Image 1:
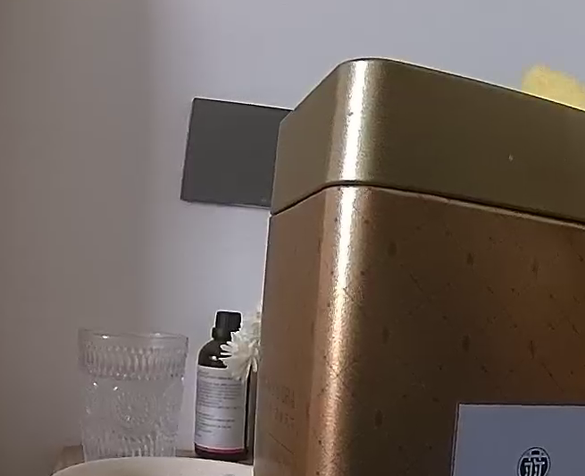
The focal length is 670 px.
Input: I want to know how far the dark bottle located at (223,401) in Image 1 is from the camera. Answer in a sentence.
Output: The dark bottle located at (223,401) in Image 1 sits 50.3 centimeters from the camera.
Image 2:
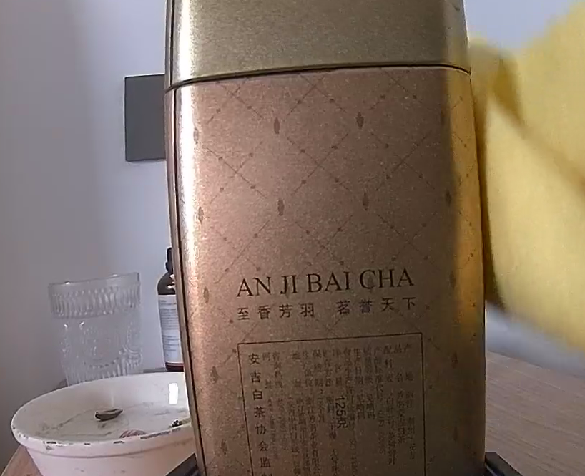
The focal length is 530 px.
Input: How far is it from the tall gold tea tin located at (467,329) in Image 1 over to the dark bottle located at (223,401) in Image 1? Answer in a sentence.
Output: Going straight from the tall gold tea tin located at (467,329) in Image 1 to the dark bottle located at (223,401) in Image 1 covers 40.2 centimeters.
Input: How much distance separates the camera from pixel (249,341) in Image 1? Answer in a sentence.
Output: As far as I can tell, pixel (249,341) in Image 1 is 50.1 centimeters from the camera.
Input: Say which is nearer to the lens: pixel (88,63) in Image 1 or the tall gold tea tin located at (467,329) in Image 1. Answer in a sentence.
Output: Measured from the camera, the closer of pixel (88,63) in Image 1 and the tall gold tea tin located at (467,329) in Image 1 is the tall gold tea tin located at (467,329) in Image 1.
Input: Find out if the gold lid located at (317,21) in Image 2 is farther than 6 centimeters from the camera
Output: yep
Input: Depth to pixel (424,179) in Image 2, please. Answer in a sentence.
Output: In camera coordinates, pixel (424,179) in Image 2 has a depth of 10.4 centimeters.
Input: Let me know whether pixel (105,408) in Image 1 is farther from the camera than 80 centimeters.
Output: nope
